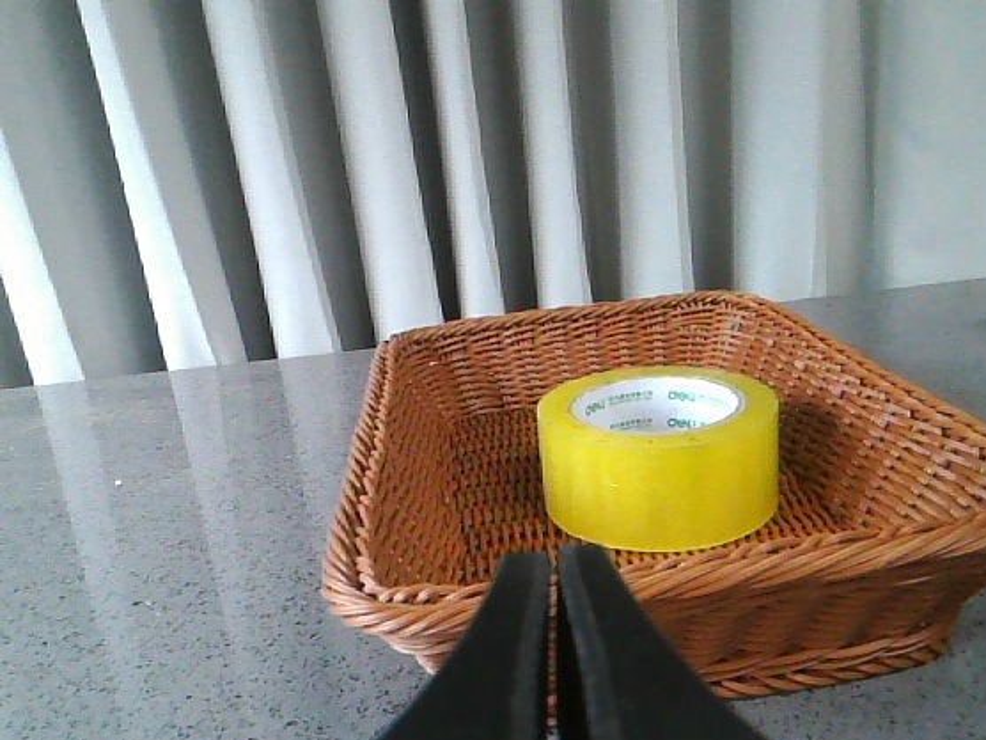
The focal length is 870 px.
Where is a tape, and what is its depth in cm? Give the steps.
Location: (657, 453)
Opposite edges: (541, 458), (775, 458)
Span in pixels = 775 - 541 = 234 px
Real span ~ 10.3 cm
Depth = focal length * real span / span in pixels = 870 * 10.3 / 234 = 38.3 cm
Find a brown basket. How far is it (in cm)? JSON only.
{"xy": [908, 501], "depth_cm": 34.9}
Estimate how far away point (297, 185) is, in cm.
71.9
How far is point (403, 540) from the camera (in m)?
0.329
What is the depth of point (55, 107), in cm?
68.3
